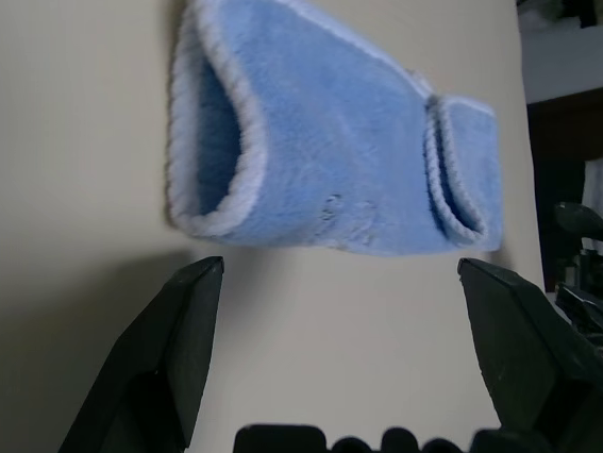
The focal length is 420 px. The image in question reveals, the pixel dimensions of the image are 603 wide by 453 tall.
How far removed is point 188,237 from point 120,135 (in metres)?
0.039

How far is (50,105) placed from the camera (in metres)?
0.107

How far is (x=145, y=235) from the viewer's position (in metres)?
0.128

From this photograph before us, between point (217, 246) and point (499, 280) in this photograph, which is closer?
point (499, 280)

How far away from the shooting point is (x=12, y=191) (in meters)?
0.099

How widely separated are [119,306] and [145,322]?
0.121 ft

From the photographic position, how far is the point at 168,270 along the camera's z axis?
0.439 feet

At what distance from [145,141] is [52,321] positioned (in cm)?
5.7

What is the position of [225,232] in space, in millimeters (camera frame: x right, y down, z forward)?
(-24, 2, 131)

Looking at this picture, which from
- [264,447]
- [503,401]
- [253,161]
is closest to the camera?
[264,447]

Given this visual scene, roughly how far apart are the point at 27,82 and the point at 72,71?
0.49 inches

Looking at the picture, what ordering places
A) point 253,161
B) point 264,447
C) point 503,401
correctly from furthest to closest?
point 253,161 > point 503,401 > point 264,447

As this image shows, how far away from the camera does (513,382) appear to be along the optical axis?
0.089 metres

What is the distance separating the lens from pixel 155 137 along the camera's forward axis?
0.132m

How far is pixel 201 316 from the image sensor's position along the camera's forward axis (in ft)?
0.342

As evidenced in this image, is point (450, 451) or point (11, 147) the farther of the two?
point (11, 147)

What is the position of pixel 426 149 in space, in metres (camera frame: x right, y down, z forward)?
(0.078, -0.048, 0.260)

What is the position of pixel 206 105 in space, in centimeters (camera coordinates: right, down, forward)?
(-3.1, -4.0, 13.9)

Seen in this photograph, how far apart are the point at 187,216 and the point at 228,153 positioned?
26 millimetres

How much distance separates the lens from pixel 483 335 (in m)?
0.106

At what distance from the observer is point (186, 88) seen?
0.450ft

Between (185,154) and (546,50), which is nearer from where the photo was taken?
(185,154)

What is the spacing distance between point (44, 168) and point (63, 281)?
2.9 centimetres
